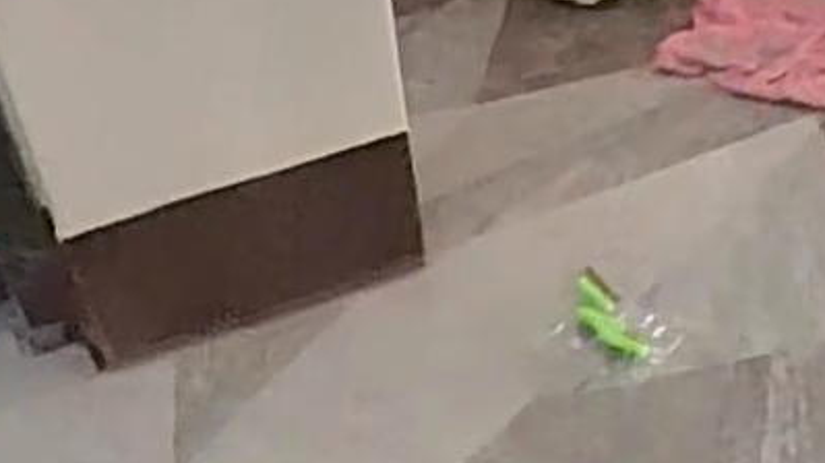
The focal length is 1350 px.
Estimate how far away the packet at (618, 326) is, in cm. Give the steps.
Opposite edges: (576, 274), (679, 348)
True span ~ 6.7 cm
Apparent span = sqrt((679 - 576)**2 + (348 - 274)**2) = 127 px
Depth = focal length * true span / apparent span = 1350 * 6.7 / 127 = 71.2 cm
